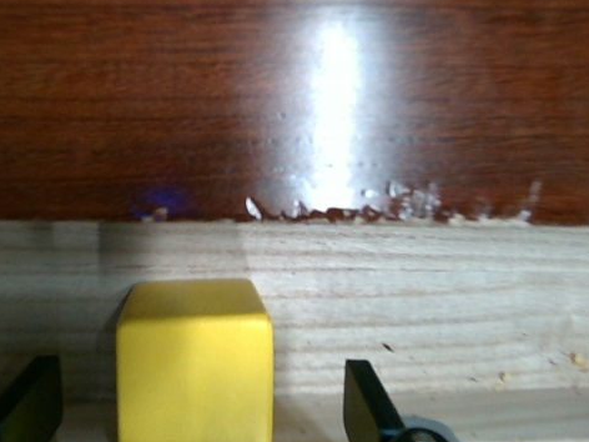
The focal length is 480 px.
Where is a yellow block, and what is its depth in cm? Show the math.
Pixel: (192, 337)
Edges: (118, 376), (272, 371)
Size in pixels = √((272 − 118)² + (376 − 371)²) = 154 px
Physical size ≈ 5.0 cm
Depth = focal length × physical size ÷ size in pixels = 480 × 5.0 ÷ 154 = 15.6 cm
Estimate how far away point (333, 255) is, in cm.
21.1
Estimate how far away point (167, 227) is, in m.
0.203
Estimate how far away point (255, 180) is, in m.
0.115
